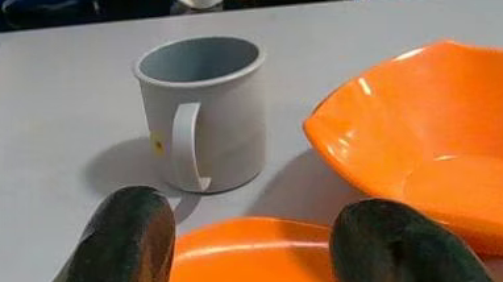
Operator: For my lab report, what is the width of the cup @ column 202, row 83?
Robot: about 2.8 inches
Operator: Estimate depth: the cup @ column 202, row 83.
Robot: about 11.6 inches
